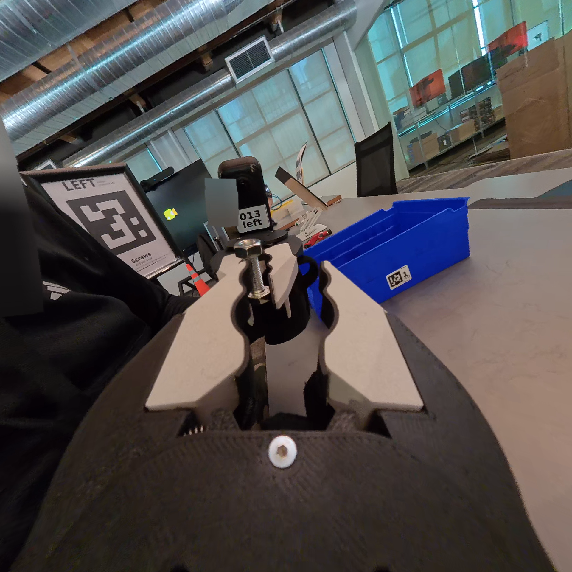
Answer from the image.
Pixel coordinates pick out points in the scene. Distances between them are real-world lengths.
the point at (562, 436) → the point at (337, 144) length - 565.5 centimeters
the point at (369, 270) distance to camera - 38.8 centimeters
proximity winner the point at (337, 144) vs the point at (519, 479) - the point at (519, 479)
viewer distance to the point at (562, 436) - 17.4 centimeters
3D dist the point at (190, 130) to the point at (381, 149) - 427.0 centimeters
depth reading for the point at (365, 321) - 8.9 centimeters
